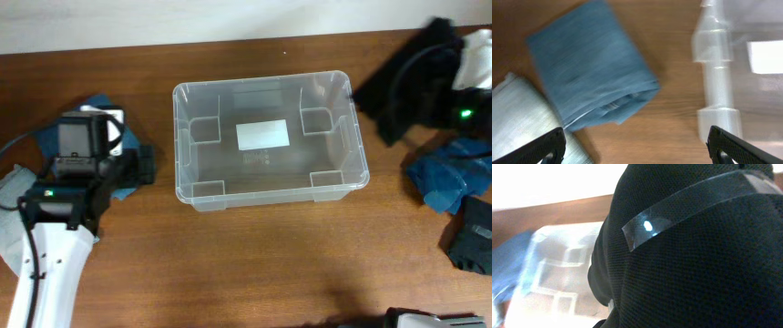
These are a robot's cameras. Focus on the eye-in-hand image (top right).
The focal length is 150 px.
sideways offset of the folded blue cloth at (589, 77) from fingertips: left: 88 millimetres
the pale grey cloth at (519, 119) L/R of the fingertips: left
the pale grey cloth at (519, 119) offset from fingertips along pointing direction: 149 millimetres
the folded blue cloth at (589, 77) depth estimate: 271 millimetres
